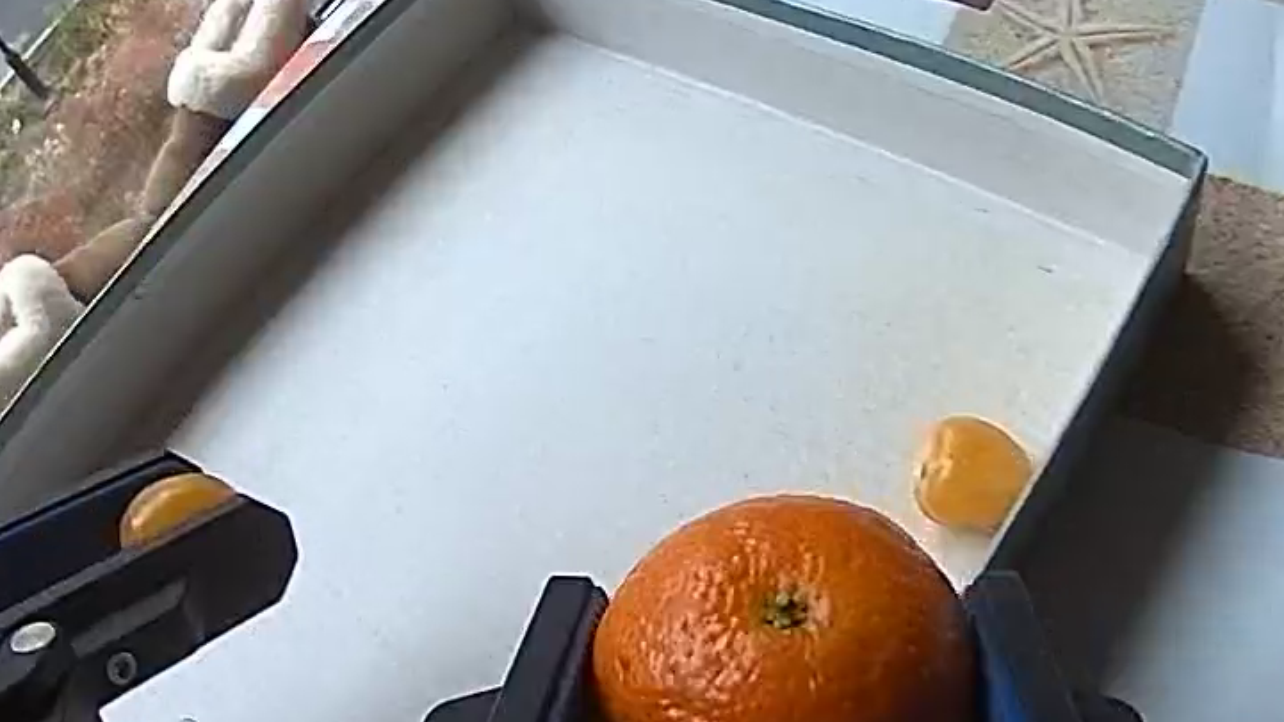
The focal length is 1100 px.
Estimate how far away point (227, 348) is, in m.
0.257
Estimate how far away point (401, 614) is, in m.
0.206
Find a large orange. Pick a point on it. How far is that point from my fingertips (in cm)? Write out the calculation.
Where the fingertips would meet: pixel (788, 635), depth ≈ 12.9 cm
Large orange: pixel (782, 680), depth ≈ 9.1 cm
Forward = object depth - fingertip depth = 9.1 - 12.9 = -3.8 cm
Right of the fingertips ≈ -0.1 cm
Down from the fingertips ≈ -0.7 cm
Distance = √(forward² + right² + down²) = √((-3.8)² + (-0.1)² + (-0.7)²) = 3.9 cm
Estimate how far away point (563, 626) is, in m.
0.102
